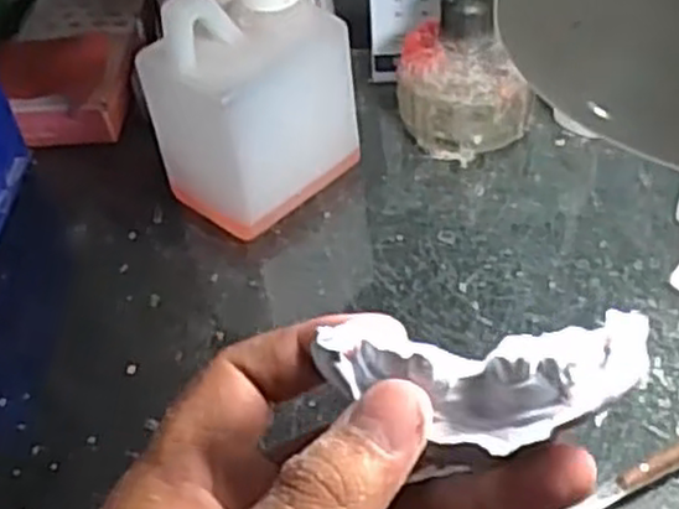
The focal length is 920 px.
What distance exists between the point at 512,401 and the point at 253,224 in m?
0.271

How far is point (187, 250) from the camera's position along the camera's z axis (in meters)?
0.489

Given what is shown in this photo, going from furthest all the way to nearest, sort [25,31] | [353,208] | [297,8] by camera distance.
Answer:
1. [25,31]
2. [353,208]
3. [297,8]

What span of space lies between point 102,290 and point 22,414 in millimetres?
79

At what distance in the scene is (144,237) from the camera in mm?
499

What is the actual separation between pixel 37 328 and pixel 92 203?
0.291 feet

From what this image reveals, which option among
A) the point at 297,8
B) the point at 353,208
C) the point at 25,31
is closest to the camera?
the point at 297,8

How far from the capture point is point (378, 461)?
0.214 meters

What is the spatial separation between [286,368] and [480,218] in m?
0.245

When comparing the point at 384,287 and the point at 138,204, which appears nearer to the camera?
the point at 384,287

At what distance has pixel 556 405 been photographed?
225 millimetres

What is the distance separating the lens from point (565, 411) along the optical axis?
22.4cm

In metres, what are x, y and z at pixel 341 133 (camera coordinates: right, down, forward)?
(0.001, -0.065, 0.493)

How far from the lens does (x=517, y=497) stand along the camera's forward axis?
0.769 ft

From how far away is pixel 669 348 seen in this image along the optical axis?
16.09 inches

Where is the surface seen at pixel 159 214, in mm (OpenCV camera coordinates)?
(-99, -22, 511)

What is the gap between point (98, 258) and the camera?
48.9 cm

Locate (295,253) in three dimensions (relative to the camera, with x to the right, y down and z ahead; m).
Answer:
(-0.023, -0.001, 0.480)

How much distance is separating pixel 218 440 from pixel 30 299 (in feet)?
0.866

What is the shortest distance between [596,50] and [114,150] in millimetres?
405

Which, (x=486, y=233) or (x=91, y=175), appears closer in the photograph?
(x=486, y=233)

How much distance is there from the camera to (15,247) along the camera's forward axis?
0.501 meters

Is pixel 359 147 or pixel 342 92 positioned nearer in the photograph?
pixel 342 92
